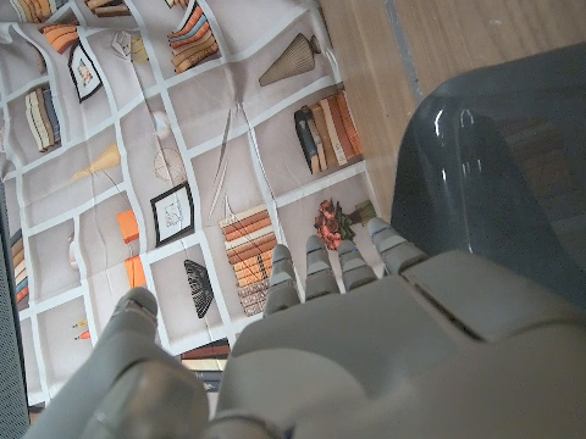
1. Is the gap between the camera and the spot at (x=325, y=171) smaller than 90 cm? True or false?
true
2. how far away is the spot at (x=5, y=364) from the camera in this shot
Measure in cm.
102.8 cm
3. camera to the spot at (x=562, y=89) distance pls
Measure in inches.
4.9 in
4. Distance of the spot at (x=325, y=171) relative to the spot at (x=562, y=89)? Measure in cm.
41.9 cm
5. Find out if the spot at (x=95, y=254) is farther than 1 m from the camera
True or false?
false
